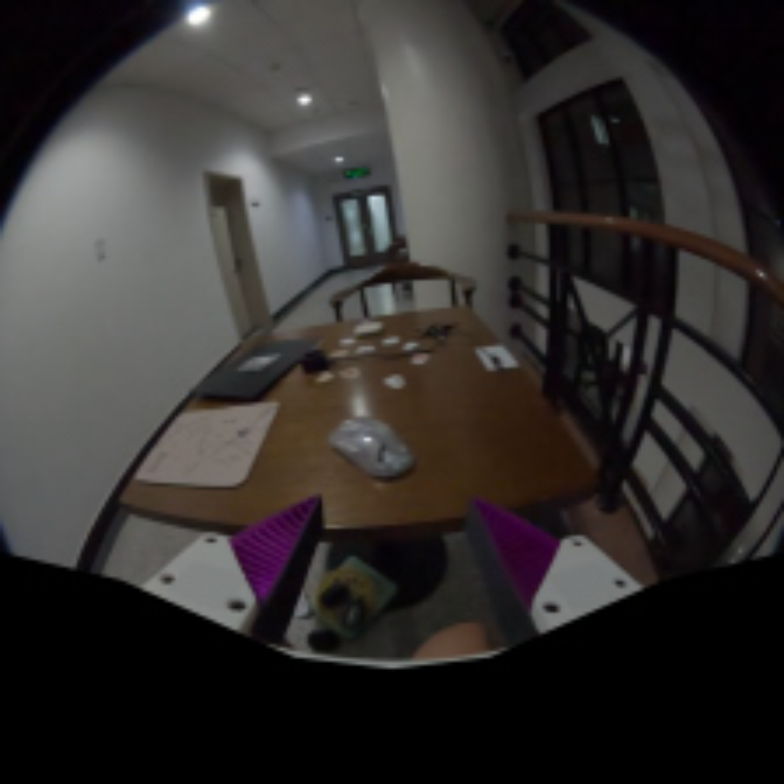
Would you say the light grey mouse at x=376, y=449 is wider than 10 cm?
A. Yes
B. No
B
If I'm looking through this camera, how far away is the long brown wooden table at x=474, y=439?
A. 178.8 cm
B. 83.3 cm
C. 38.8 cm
C
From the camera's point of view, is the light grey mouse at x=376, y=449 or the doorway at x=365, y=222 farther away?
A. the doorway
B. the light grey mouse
A
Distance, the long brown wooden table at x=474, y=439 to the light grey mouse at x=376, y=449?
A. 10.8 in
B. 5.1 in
B
